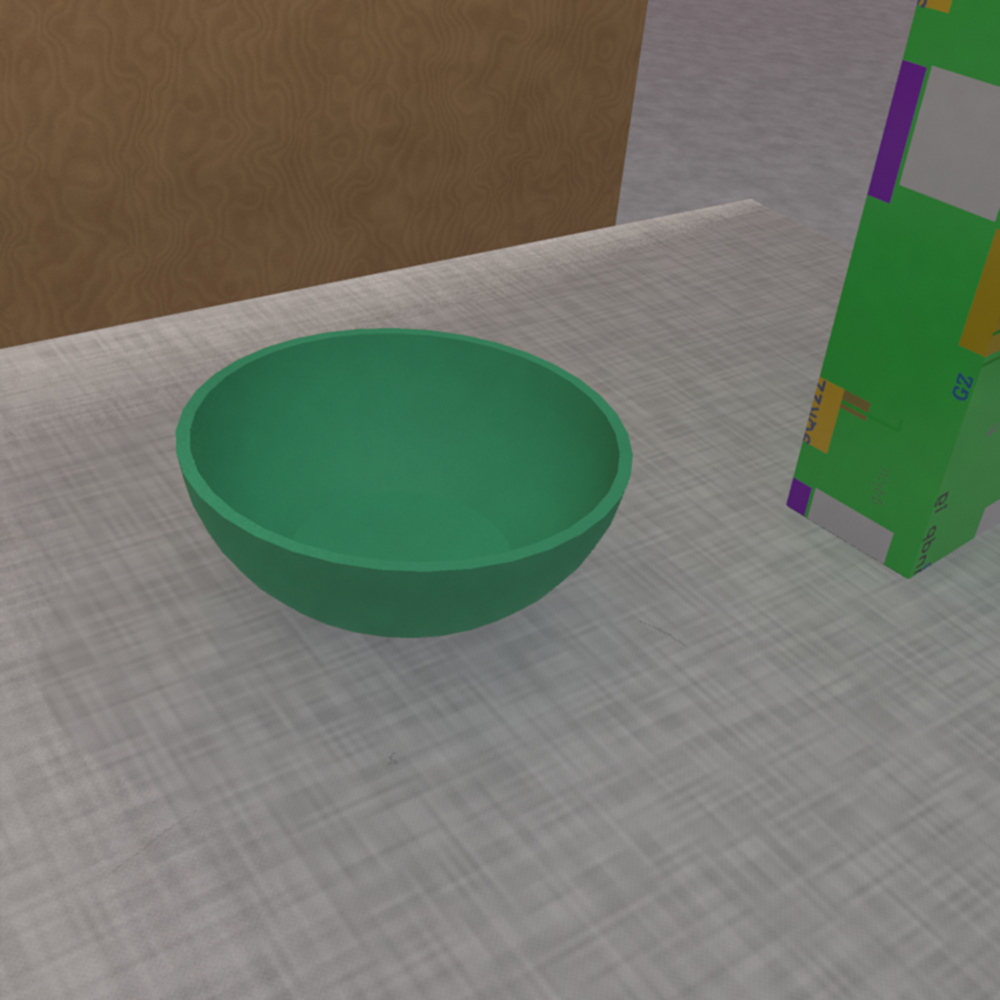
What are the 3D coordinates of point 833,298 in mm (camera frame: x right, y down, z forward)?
(121, -73, 458)

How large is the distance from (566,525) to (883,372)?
85 mm

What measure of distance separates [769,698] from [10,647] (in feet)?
0.543

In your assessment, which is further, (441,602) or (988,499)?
(988,499)

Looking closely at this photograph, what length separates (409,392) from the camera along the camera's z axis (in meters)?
0.328

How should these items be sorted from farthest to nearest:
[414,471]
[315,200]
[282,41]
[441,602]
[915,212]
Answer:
[315,200] > [282,41] > [414,471] > [915,212] > [441,602]

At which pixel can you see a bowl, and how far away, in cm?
(402, 476), 32.6 cm

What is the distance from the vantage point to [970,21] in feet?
0.854

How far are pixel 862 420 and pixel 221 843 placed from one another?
0.183 m

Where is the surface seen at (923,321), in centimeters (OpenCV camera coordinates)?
(9.8, -4.1, 29.1)

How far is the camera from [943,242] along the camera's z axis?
0.922 feet

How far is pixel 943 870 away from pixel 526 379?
0.149 m

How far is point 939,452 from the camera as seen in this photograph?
29.9cm

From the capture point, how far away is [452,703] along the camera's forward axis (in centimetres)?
26.9

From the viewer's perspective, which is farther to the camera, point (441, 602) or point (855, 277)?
point (855, 277)

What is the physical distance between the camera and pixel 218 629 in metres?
0.281

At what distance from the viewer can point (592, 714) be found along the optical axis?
269 mm

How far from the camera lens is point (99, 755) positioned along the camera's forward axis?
0.248 m
